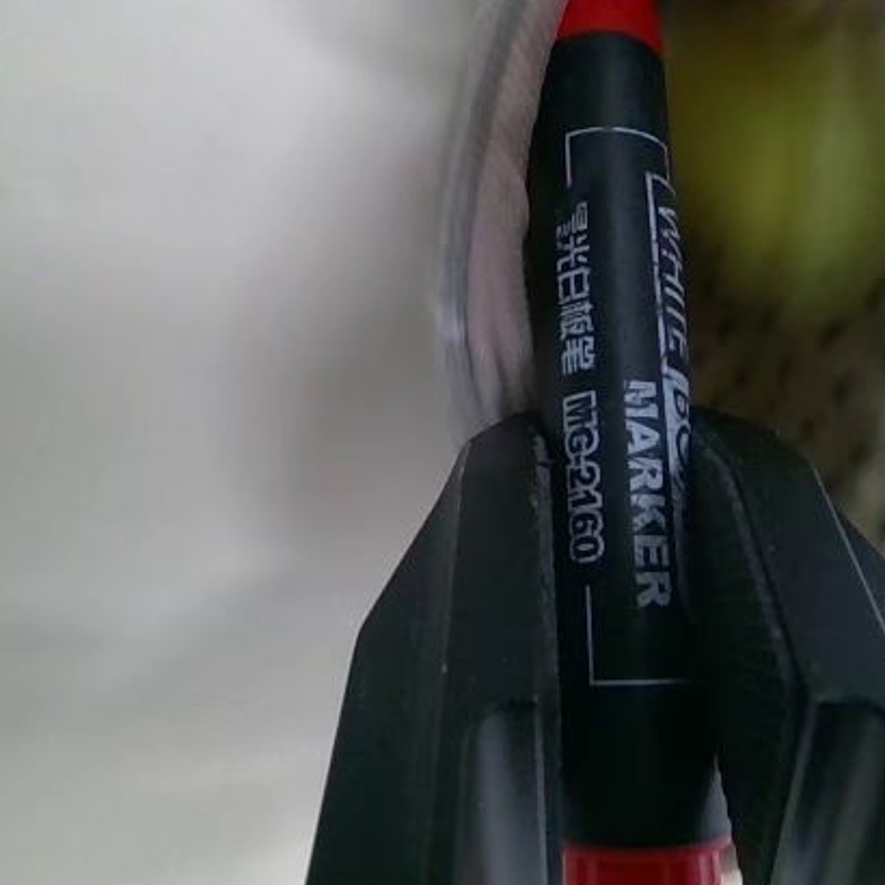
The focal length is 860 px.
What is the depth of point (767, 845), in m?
0.063
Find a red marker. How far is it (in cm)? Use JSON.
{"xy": [609, 383], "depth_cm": 8.6}
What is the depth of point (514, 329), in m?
0.097
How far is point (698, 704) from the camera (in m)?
0.077
